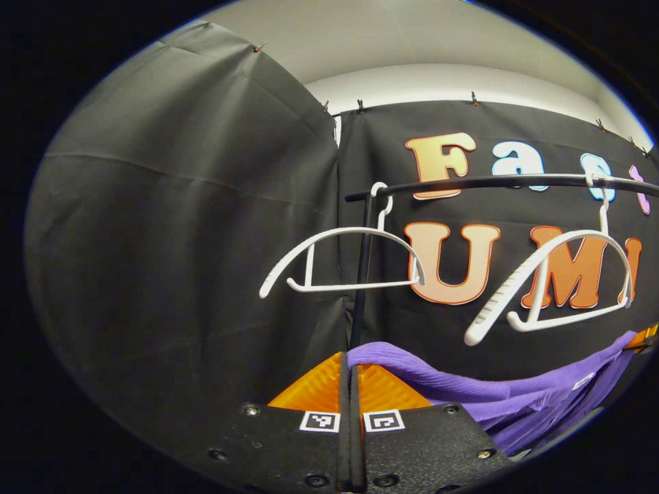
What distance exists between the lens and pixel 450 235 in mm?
645

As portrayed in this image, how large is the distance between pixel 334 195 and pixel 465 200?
504 mm

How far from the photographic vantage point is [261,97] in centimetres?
47.6

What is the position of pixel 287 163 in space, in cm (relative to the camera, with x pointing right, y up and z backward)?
(-13.1, 28.3, -60.8)

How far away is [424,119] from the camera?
2.310 feet

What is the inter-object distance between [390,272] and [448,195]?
15.32 inches

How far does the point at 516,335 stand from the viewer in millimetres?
472

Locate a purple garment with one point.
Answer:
[502,398]

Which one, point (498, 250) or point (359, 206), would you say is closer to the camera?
point (498, 250)

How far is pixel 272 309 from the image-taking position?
0.544 meters

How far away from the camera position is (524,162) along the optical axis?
46.0cm

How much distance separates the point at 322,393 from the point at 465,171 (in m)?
0.795

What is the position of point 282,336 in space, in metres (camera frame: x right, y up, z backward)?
(-0.138, -0.285, -0.566)

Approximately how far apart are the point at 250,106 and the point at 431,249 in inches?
29.67

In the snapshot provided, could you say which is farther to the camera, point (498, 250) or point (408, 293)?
point (408, 293)

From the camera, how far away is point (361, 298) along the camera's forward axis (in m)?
0.342

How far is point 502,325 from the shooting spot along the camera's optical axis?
0.513 meters

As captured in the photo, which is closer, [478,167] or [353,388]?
[353,388]

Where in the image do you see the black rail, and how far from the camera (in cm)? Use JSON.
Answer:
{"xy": [515, 182], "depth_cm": 17.7}
